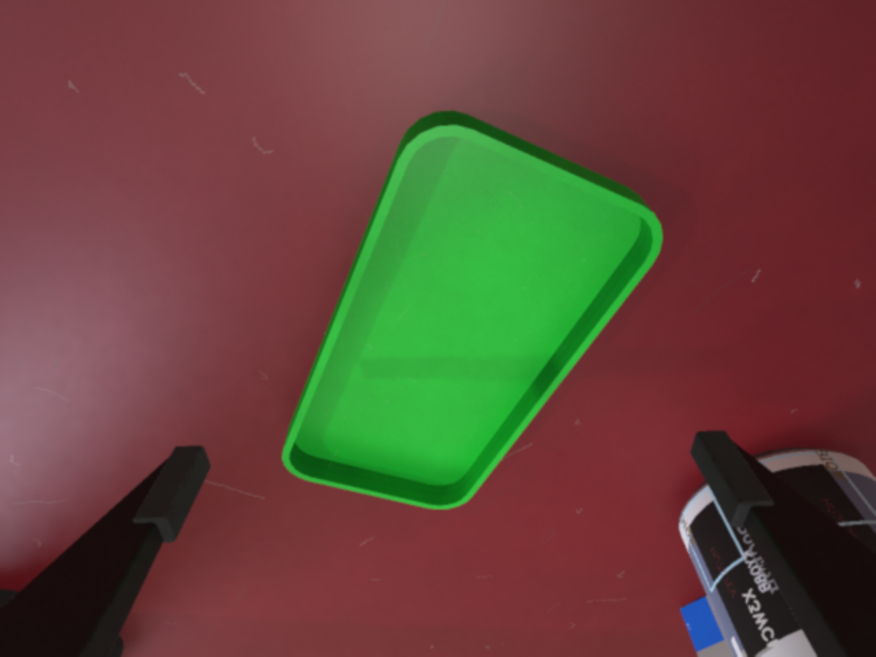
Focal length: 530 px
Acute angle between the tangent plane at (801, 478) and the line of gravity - 0°
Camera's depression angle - 53°
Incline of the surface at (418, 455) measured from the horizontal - 0°
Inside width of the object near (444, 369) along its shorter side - 5.8 cm
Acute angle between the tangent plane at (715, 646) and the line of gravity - 0°
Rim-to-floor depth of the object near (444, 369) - 0.8 cm
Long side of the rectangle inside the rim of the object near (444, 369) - 11.3 cm
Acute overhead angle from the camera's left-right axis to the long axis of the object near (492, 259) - 66°
